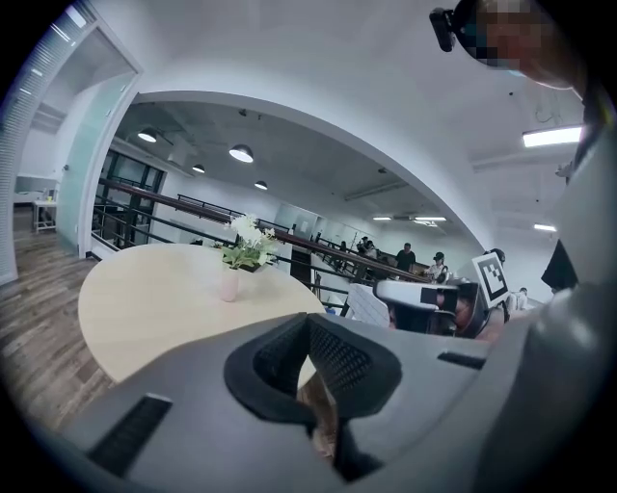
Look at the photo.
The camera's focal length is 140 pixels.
* **depth reading for the point at 415,298:** 5.9 inches
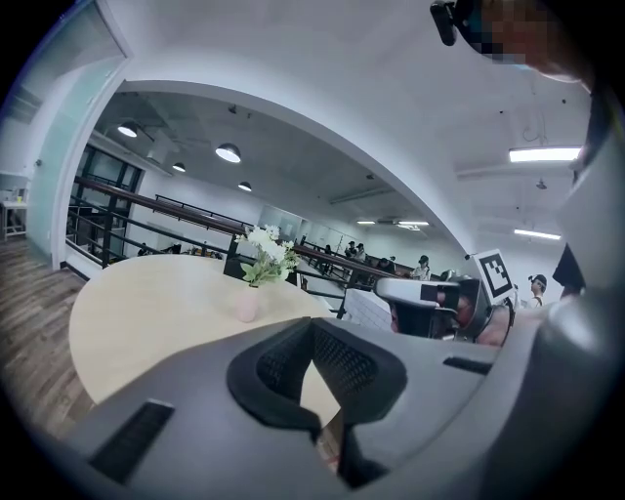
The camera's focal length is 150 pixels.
* **depth reading for the point at 211,287:** 21.2 inches
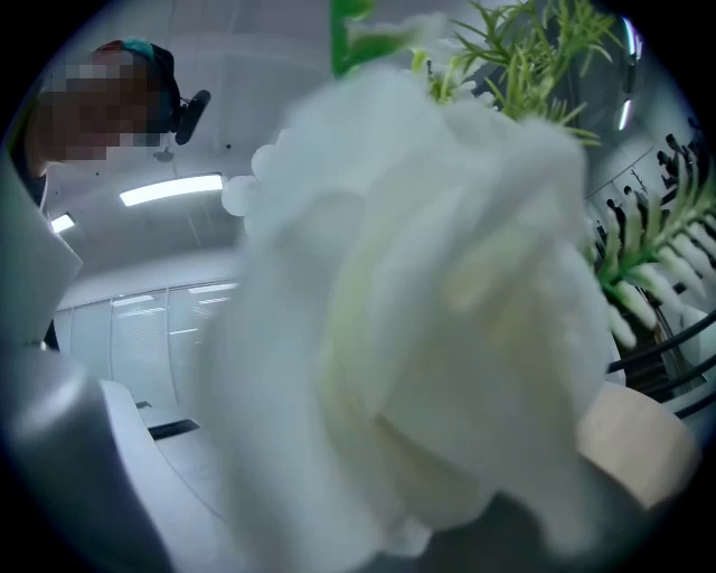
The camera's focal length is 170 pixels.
* **depth reading for the point at 219,210:** 82.4 inches
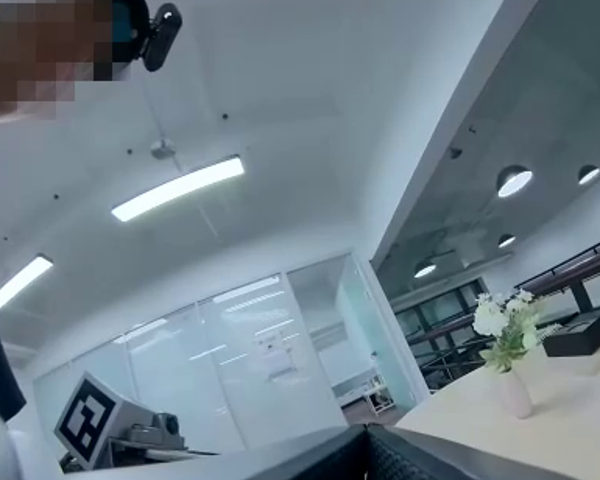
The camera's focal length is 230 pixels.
* **depth reading for the point at 304,109:** 106.3 inches
